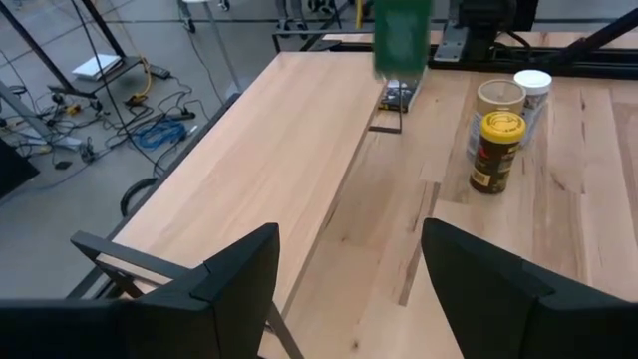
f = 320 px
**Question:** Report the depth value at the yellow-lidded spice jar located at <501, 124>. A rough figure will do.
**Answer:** 38 centimeters

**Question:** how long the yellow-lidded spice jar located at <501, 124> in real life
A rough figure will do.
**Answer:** 11 centimeters

